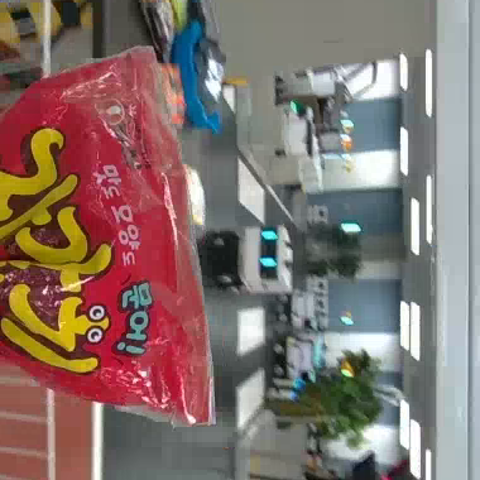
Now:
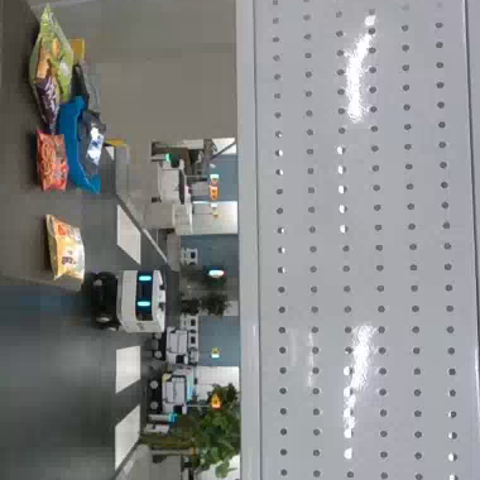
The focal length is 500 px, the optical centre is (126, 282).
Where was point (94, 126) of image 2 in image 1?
[212, 58]
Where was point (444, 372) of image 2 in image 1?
out of view
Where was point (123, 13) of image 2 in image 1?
out of view
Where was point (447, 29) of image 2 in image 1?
out of view
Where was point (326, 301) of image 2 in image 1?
out of view
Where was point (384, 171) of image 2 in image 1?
out of view
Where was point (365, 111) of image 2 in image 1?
out of view
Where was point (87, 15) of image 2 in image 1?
out of view
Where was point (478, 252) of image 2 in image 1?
out of view
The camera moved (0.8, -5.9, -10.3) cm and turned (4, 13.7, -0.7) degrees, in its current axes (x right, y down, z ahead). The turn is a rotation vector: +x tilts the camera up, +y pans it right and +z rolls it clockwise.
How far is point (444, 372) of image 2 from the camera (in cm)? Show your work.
In image 1: out of view, so can't triangulate
Depth ≈ 37.7 cm
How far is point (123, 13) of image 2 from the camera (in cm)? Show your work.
In image 1: out of view, so can't triangulate
Depth ≈ 170.5 cm
